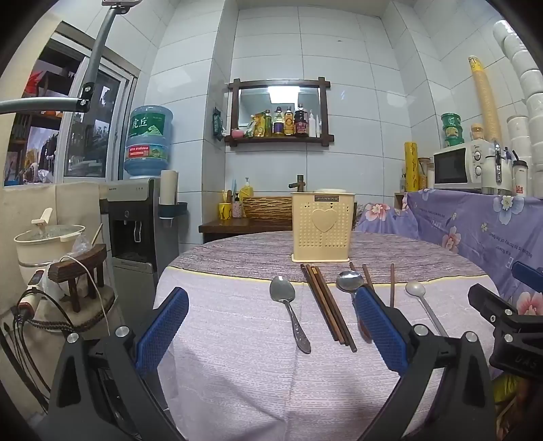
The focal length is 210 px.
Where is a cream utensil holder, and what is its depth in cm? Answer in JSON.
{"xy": [323, 215], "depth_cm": 43.9}
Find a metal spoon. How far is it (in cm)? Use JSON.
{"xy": [281, 290], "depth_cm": 29.8}
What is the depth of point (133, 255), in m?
0.912
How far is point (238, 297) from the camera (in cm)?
29.7
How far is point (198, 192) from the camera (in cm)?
110.6
